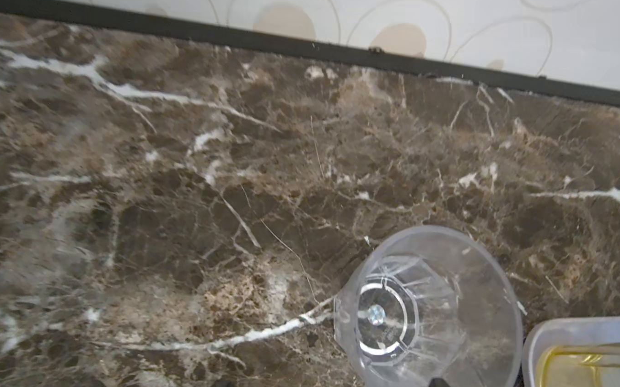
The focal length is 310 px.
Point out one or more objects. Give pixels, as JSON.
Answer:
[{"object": "upright clear glass", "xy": [429, 325]}]

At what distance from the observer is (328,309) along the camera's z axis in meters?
0.213

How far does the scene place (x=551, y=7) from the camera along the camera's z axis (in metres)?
0.277

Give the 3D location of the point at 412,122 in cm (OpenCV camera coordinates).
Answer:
(9.1, -5.7, 27.3)

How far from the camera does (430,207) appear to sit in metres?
0.249

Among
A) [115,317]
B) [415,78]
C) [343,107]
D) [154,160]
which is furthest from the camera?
[415,78]

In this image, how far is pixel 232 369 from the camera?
19.4 cm

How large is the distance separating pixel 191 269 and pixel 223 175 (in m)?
0.067

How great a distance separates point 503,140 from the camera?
28.0 cm

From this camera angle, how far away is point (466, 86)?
295 mm

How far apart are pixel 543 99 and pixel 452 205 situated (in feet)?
0.516

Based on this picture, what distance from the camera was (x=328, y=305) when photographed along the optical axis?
21.3 cm

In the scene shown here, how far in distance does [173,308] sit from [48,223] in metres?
0.096

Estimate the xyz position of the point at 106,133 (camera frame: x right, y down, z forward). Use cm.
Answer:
(-14.4, -3.9, 23.5)

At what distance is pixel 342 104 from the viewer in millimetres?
269

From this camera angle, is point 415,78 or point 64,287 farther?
point 415,78

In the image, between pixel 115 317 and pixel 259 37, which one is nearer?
pixel 115 317

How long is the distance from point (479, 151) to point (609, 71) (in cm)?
20.9
